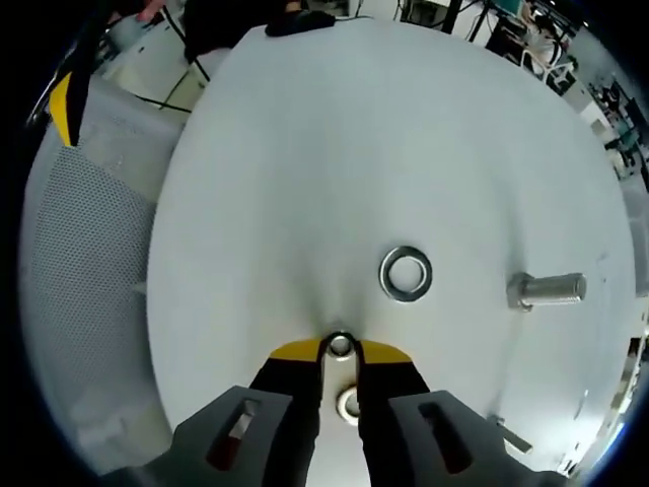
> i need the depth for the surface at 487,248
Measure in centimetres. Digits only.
12.7
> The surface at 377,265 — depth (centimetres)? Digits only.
12.7
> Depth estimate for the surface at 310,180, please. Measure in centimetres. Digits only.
13.9
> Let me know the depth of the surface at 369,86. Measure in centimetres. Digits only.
15.8
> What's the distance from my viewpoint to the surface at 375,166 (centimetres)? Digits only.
14.0
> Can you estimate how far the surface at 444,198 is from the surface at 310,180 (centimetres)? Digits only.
9.4
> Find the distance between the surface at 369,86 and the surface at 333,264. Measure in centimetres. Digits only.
16.6
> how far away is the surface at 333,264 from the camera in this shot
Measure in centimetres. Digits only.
12.8
